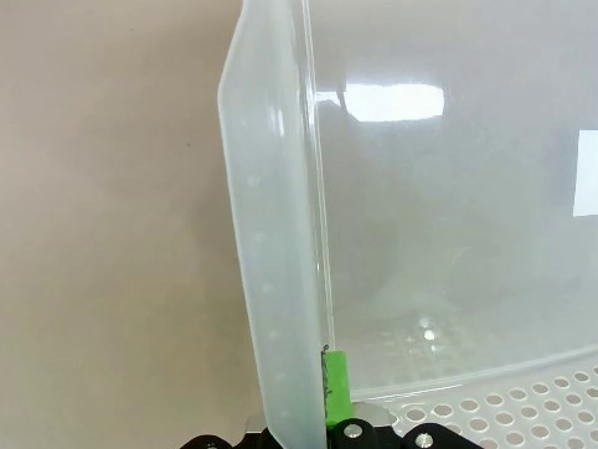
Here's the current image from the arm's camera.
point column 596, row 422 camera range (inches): 6
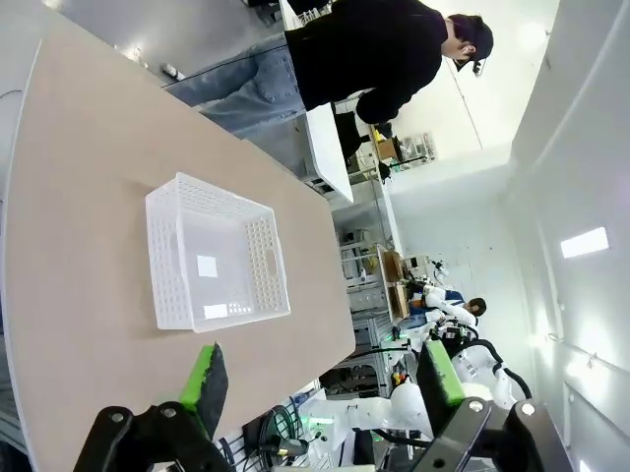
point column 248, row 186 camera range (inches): 31
